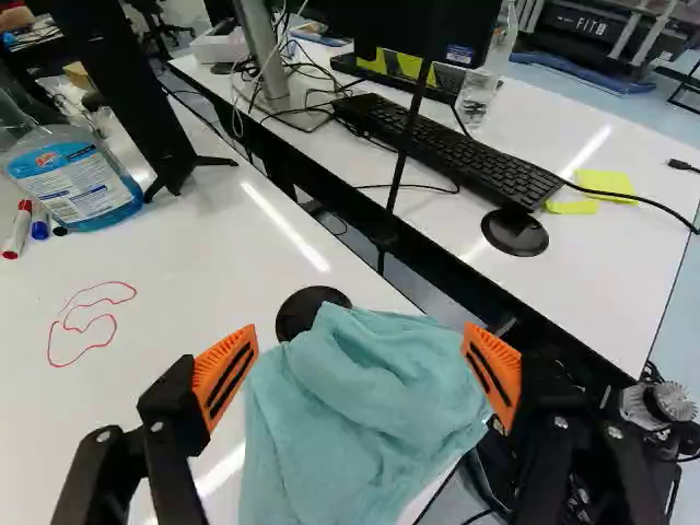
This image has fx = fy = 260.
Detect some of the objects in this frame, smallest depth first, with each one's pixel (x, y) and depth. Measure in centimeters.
1. teal cloth: [348, 419]; 21.5 cm
2. black monitor stand: [100, 33]; 22.8 cm
3. black monitor: [467, 26]; 32.8 cm
4. black monitor stand: [386, 238]; 38.2 cm
5. black keyboard: [504, 179]; 38.7 cm
6. yellow sticky note: [587, 206]; 39.3 cm
7. yellow sticky note: [603, 181]; 42.7 cm
8. yellow sticky note: [410, 65]; 44.6 cm
9. clear plastic bottle: [479, 85]; 46.5 cm
10. yellow sticky note: [378, 65]; 48.3 cm

